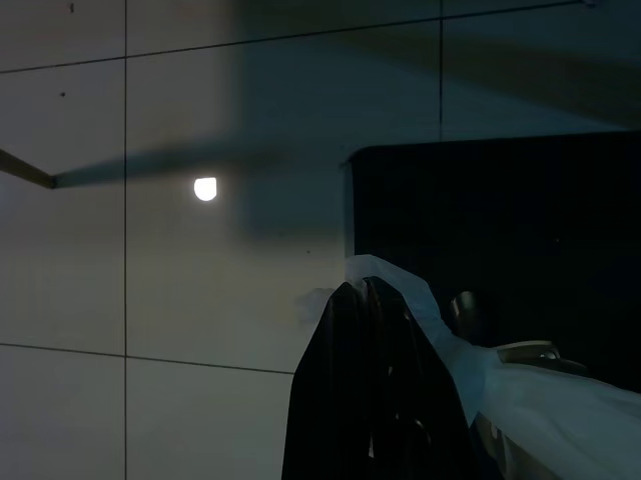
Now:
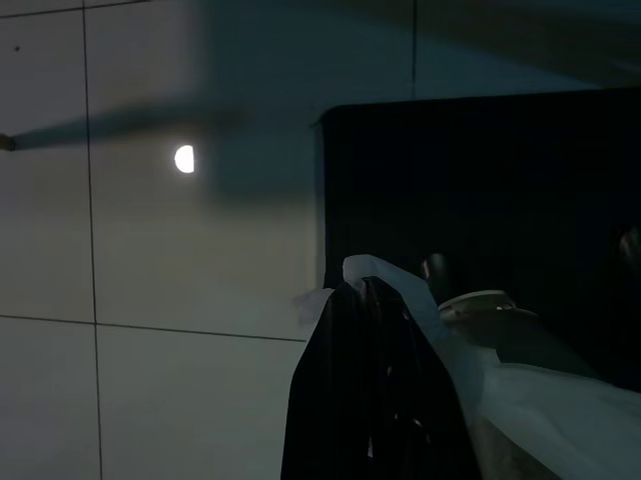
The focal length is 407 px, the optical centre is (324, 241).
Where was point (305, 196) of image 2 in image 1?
[335, 234]
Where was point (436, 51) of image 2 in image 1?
[462, 95]
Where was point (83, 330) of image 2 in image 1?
[113, 362]
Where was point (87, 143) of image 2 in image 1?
[124, 181]
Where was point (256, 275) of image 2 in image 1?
[285, 311]
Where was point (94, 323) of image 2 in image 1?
[124, 356]
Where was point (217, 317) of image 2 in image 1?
[246, 352]
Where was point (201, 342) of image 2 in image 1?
[229, 377]
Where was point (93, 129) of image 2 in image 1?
[130, 168]
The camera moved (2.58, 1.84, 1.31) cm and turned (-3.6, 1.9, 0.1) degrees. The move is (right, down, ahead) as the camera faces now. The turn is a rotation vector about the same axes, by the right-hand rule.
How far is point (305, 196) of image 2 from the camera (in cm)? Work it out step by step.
In image 1: (335, 234)
Lens distortion: small
Corrected for the turn = (335, 234) rotated by (3.6, -1.9, -0.1) degrees = (321, 208)
Shift in x = 321 - 305 = 16 px
Pixels from centre = 321 - 324 = -3 px
Depth = (focal length * move right - pixels from centre * move ahead) / shift = (407 * 2.58 - (-3) * 1.31) / 16 = (1050.06 - (-3.93)) / 16 = 1053.99 / 16 = 65.9 cm
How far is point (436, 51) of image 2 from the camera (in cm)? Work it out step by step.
In image 1: (462, 95)
Lens distortion: small
Corrected for the turn = (462, 95) rotated by (3.6, -1.9, -0.1) degrees = (450, 67)
Shift in y = 67 - 51 = 16 px
Pixels from centre = 67 - 241 = -174 px
Depth = (focal length * move down - pixels from centre * move ahead) / shift = (407 * 1.84 - (-174) * 1.31) / 16 = (748.88 - (-227.94)) / 16 = 976.82 / 16 = 61.1 cm
